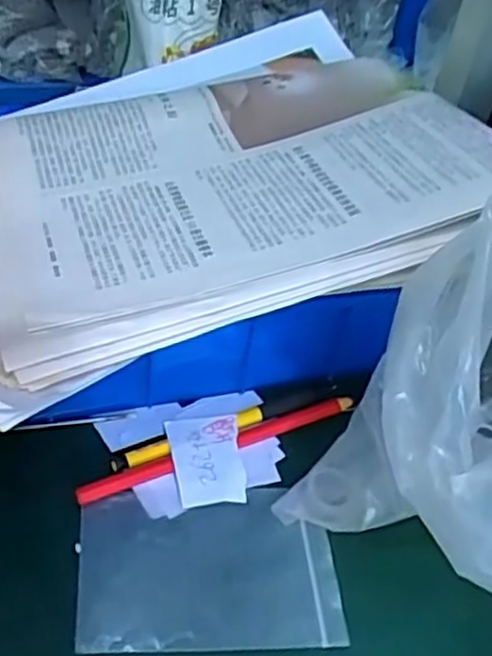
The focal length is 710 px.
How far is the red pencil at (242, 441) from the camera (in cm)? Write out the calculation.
Edges: (75, 498), (353, 399)
True span across the view ≈ 16.3 cm
Apparent span = √((353 - 75)² + (498 - 399)²) = 295 px
Distance from the camera = focal length × true span / apparent span = 710 × 16.3 / 295 = 39.2 cm
